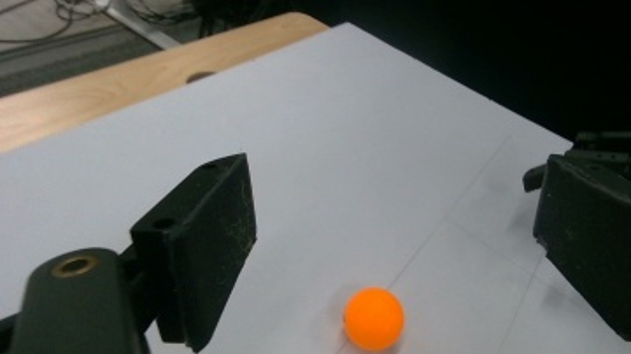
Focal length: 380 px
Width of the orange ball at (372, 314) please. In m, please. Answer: 0.038
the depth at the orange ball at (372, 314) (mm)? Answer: 235
